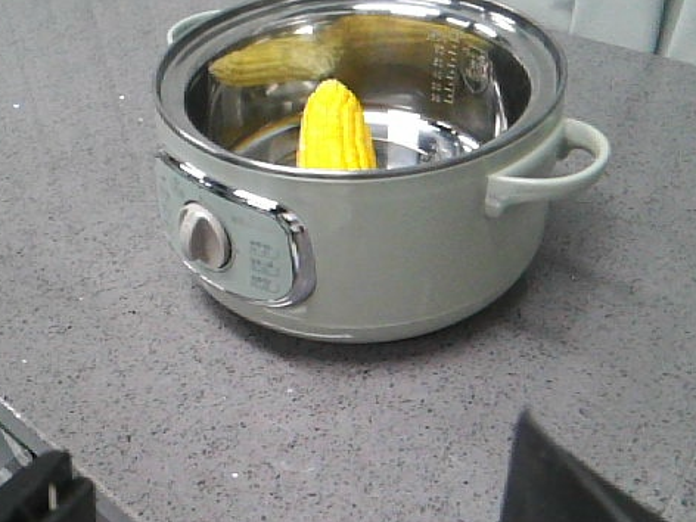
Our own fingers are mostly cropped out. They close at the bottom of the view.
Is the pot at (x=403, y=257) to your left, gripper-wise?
No.
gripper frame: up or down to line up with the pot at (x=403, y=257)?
Down.
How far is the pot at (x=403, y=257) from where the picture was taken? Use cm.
38 centimetres.
